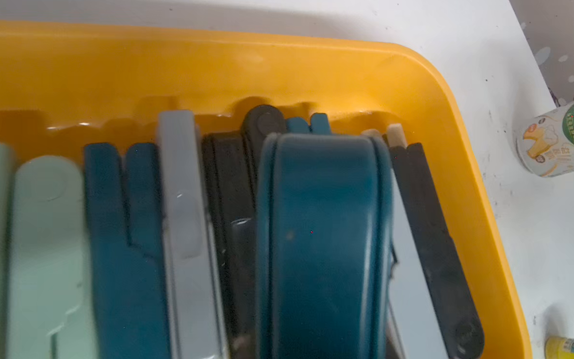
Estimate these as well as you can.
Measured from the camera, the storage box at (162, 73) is 0.195 meters away.
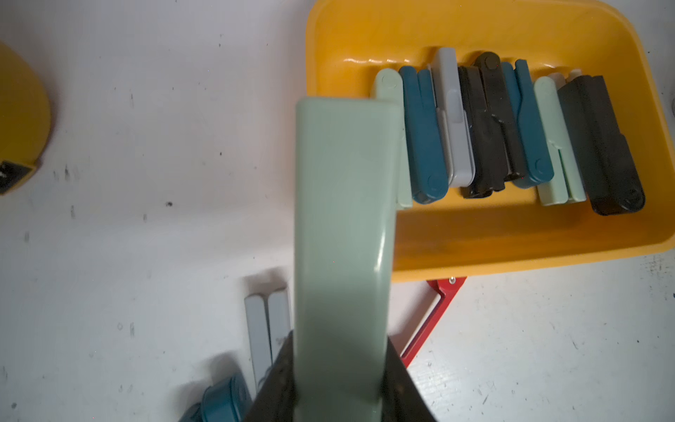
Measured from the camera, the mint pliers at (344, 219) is 0.067 meters away.
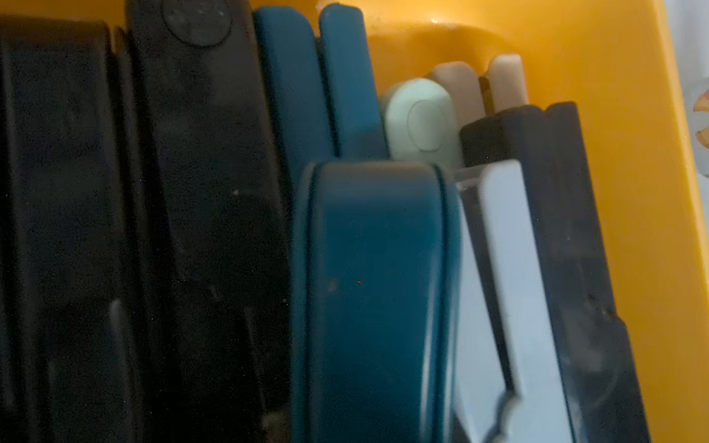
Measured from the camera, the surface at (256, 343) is 0.103 meters away.
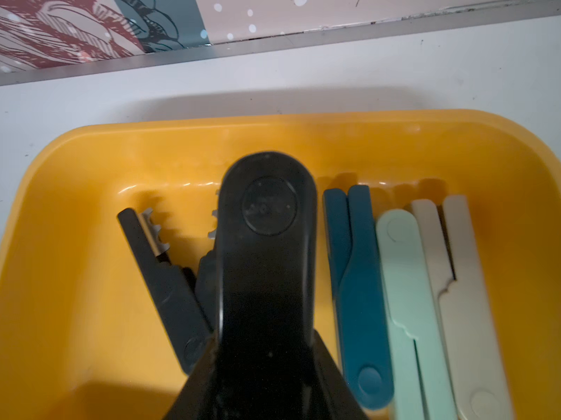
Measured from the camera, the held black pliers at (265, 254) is 0.072 meters away.
